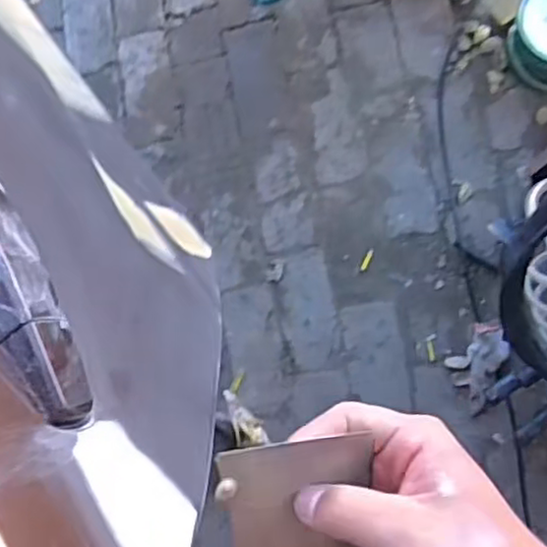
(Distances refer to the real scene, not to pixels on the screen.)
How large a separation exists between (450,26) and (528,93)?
0.643ft

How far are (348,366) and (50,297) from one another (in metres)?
1.004

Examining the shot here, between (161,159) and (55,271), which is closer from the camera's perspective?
(55,271)

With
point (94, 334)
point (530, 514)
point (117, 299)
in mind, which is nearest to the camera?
point (94, 334)

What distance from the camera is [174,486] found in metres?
0.375

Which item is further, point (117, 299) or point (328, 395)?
point (328, 395)

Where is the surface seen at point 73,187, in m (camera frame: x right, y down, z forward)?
(-0.156, -0.067, 0.555)

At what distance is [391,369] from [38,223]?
0.933 m

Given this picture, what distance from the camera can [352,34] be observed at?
4.312 ft

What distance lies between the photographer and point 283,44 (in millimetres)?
1351

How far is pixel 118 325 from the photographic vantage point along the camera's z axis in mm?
456

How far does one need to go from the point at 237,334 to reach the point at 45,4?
2.611 ft

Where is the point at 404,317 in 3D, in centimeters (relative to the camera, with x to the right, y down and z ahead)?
(24.7, 8.2, 130.0)

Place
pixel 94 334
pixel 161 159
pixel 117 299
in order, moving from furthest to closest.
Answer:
pixel 161 159
pixel 117 299
pixel 94 334

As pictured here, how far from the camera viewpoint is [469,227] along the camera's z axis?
125.4cm

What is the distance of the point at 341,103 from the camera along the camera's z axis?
4.339 feet

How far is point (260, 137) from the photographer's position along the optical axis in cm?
136.5

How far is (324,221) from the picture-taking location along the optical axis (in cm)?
133.7

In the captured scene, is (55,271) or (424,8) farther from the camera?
(424,8)

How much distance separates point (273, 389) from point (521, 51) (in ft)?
2.475

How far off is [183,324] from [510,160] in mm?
870

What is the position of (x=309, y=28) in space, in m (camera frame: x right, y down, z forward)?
(0.070, -0.471, 1.335)

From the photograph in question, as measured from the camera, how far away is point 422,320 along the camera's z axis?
1289 mm
